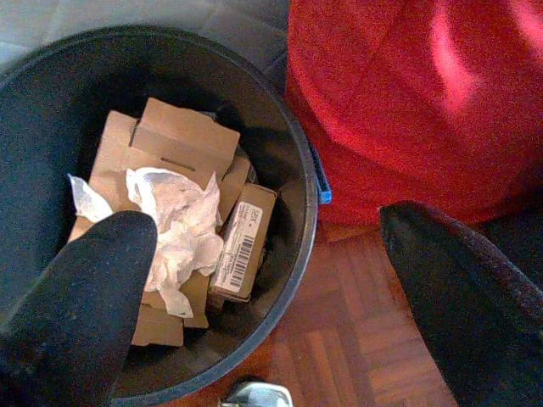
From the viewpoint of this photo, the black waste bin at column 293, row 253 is twenty-seven centimetres away.
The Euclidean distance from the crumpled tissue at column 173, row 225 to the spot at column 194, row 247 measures three centimetres.
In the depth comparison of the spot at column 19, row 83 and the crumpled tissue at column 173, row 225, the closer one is the spot at column 19, row 83.
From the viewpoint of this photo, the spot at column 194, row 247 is thirty-nine centimetres away.
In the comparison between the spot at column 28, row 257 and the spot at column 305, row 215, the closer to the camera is the spot at column 305, row 215.
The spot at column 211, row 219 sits forty centimetres from the camera.
